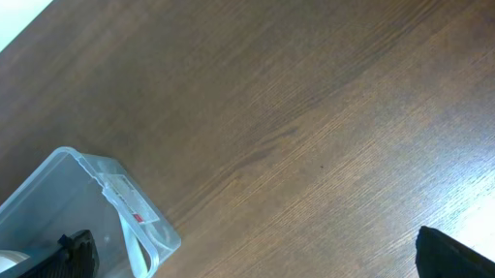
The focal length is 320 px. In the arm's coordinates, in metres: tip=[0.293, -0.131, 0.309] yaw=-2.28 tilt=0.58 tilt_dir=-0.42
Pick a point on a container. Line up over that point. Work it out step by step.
Container: at (79, 195)
Where the gripper would land: (294, 190)
Error right in the picture ≈ -0.314 m
Error up in the picture ≈ -0.015 m
Picture right, in the arm's axes = (cos(yaw), sin(yaw)) = (cos(-2.28), sin(-2.28)) = (-0.651, -0.759)
Picture up, in the arm's axes = (-sin(yaw), cos(yaw)) = (0.759, -0.651)
Move = error right × picture right + error up × picture up = -0.314 × (-0.651, -0.759) + (-0.015) × (0.759, -0.651) = (0.193, 0.248) m
Goal = tip + move = (0.293, -0.131) + (0.193, 0.248) = (0.486, 0.117) m
Length of the move = √(0.193² + 0.248²) = 0.314 m
Lined up before the move (within 0.02 m)? 0.314 ≥ 0.02, so no
